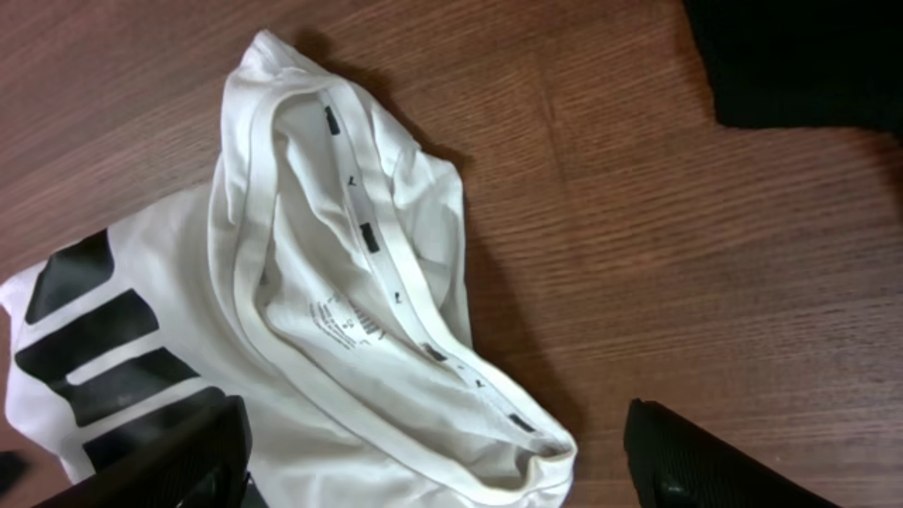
1. How far forward along the gripper's axis does the black garment at x=800, y=55 sit relative to the gripper's fingertips in cm?
~10.7 centimetres.
2. quick check: the black garment at x=800, y=55 left or right of the tool tip
Right.
3. I need to line up with the white garment at x=289, y=268. How far sideways in cm?
6.7 centimetres left.
4. How far does the arm still need to advance before the fingertips are even with the white garment at x=289, y=268 in cm?
~10.1 centimetres.
